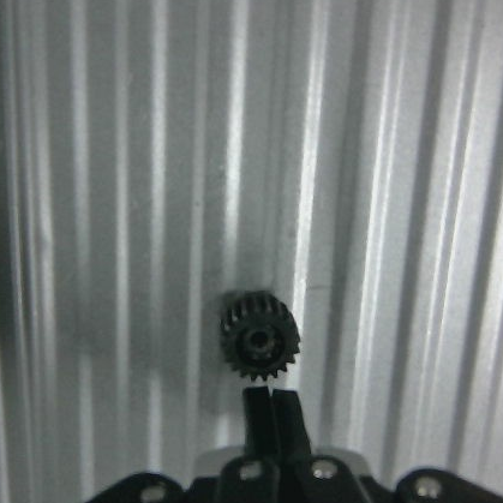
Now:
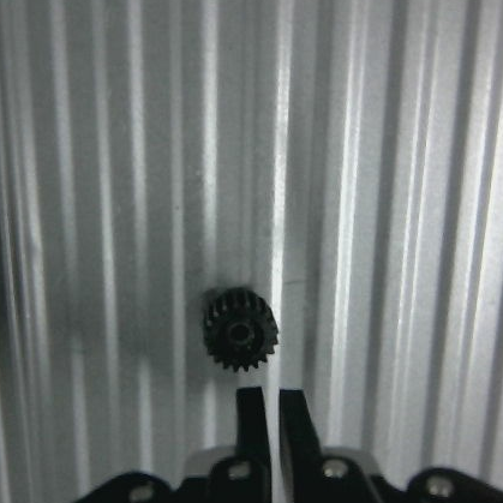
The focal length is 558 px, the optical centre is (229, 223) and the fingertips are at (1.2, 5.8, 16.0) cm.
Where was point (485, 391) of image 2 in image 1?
out of view
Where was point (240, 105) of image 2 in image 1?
[269, 96]
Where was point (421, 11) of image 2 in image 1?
[468, 0]
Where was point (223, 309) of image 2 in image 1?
[243, 313]
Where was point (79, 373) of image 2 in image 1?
[87, 375]
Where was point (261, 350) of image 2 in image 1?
[281, 358]
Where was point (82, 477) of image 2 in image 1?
[86, 484]
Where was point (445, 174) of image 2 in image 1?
[485, 177]
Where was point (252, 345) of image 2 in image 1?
[272, 353]
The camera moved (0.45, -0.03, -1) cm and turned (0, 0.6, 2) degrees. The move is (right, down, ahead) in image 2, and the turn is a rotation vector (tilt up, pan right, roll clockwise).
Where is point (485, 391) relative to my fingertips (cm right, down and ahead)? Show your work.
Match in image 1: out of view, so can't triangulate
Depth ≈ 17.7 cm
Right of the camera = (x − centre x) × depth / focal length = (485 − 229) × 17.7 / 558 = 8.1 cm
Down from the camera = (y − centre y) × depth / focal length = (391 − 223) × 17.7 / 558 = 5.3 cm
From the fingertips = (right, down, depth) − fingertips = (8.1, 5.3, 17.7) − (1.2, 5.8, 16.0) = (6.9, -0.5, 1.7) cm
Would closing now pinch that exact spot? no
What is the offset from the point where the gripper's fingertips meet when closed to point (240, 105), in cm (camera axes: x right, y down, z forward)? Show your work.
Match in image 1: (269, 96)
Lens distortion: small
Corrected for the turn = (269, 96) rotated by (0, -0.6, -2) degrees = (259, 95)
Disparity in x = 259 − 240 = 19 px
Pixels from centre = 259 − 229 = 30 px
Depth = (focal length × move right − pixels from centre × move ahead) / disparity = (558 × 0.45 − 30 × (-1)) / 19 = (251.1 − (-30)) / 19 = 281.1 / 19 = 14.8 cm
Right of the camera = (x − centre x) × depth / focal length = (240 − 229) × 14.8 / 558 = 0.3 cm
Down from the camera = (y − centre y) × depth / focal length = (105 − 223) × 14.8 / 558 = -3.1 cm
From the fingertips = (right, down, depth) − fingertips = (0.3, -3.1, 14.8) − (1.2, 5.8, 16.0) = (-0.9, -8.9, -1.2) cm
Would closing now pinch that exact spot? no
